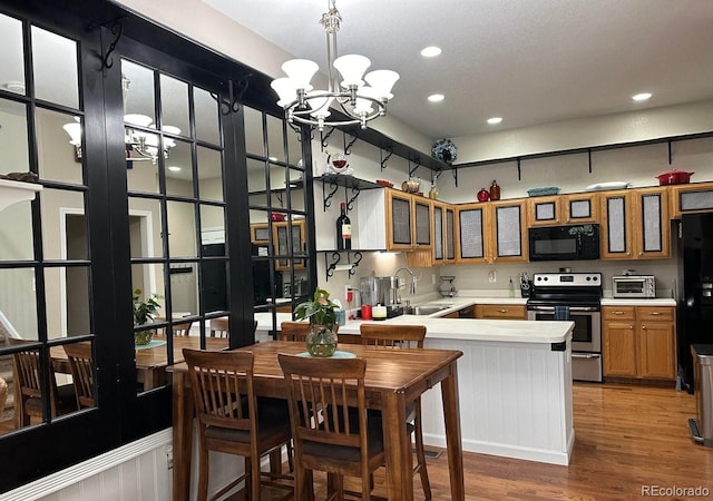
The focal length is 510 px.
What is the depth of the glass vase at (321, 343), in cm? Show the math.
Opposite edges: (321, 324), (321, 357)
Physical span ≈ 16.6 cm
Span in pixels = 357 − 324 = 33 px
Distance = focal length × physical span / span in pixels = 510 × 16.6 / 33 = 256.5 cm
